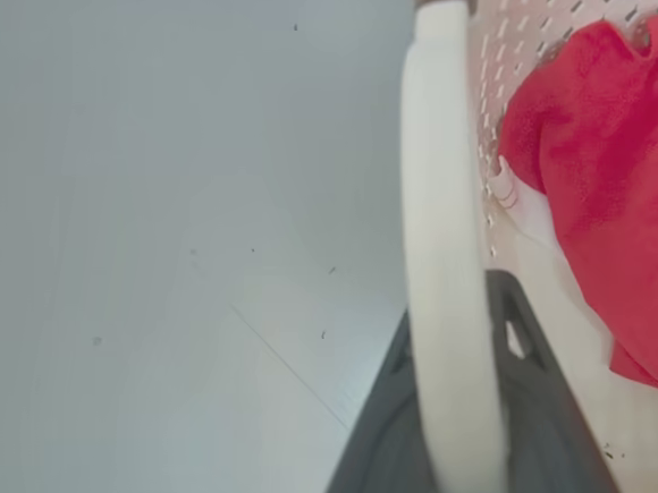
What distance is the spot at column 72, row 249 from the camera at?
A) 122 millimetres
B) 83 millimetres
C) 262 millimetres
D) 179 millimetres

C

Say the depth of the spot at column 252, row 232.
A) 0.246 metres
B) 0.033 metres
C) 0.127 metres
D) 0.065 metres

A

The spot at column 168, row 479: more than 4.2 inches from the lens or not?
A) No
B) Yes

B

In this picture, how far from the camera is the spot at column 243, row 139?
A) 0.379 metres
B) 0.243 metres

B

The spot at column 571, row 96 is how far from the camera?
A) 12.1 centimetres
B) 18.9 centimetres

B

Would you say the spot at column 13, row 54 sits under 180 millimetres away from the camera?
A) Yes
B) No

B

